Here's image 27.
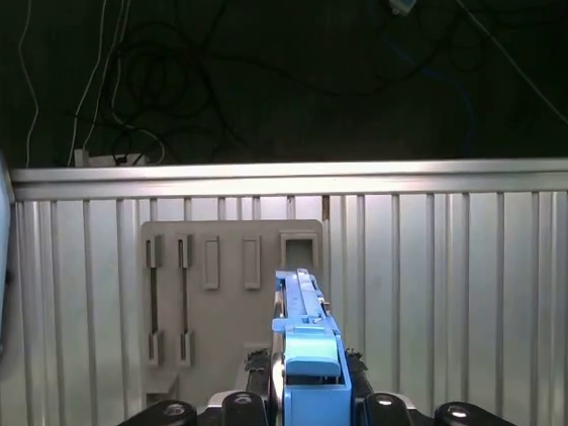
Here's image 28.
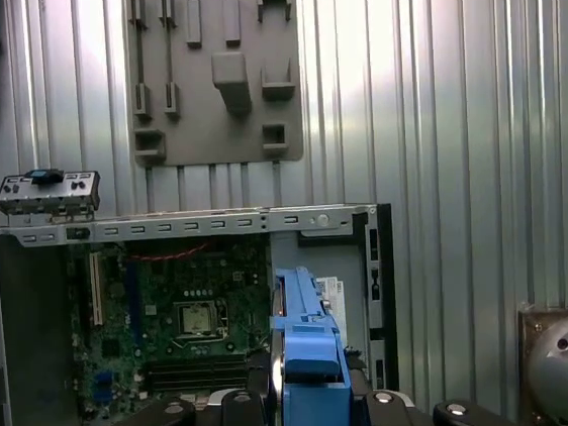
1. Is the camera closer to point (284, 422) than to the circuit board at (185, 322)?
Yes.
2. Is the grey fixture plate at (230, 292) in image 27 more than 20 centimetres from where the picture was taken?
Yes.
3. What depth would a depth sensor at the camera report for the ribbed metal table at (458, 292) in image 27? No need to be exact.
Looks like 46 centimetres.
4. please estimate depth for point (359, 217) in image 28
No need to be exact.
Depth: 33 centimetres.
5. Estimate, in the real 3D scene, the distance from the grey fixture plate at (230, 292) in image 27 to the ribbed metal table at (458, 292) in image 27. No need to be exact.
roughly 26 centimetres
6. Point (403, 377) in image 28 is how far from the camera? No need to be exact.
51 centimetres from the camera.
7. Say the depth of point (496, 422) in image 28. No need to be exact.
Roughly 10 centimetres.
